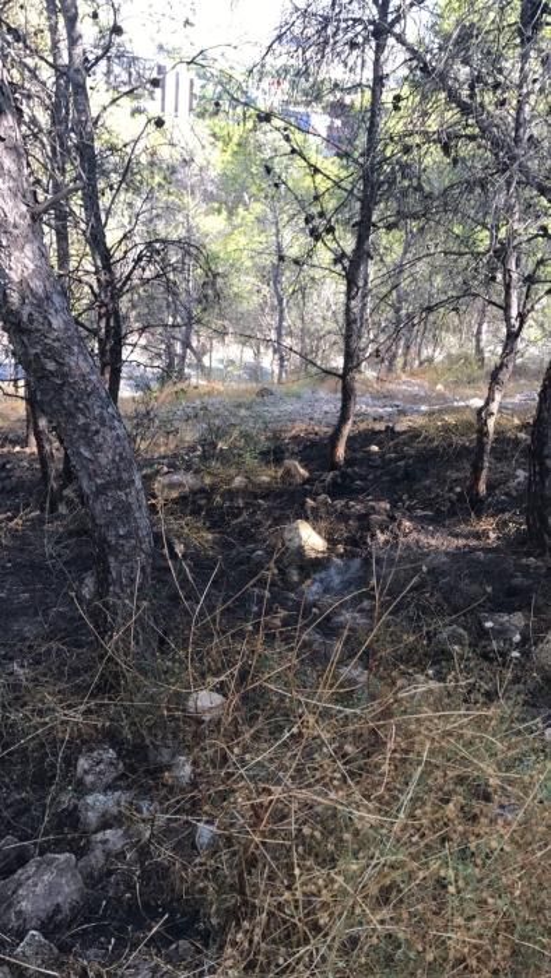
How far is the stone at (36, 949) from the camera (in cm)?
208.2
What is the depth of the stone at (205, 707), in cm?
291.4
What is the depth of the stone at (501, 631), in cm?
382.2
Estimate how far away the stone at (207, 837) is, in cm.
235.1
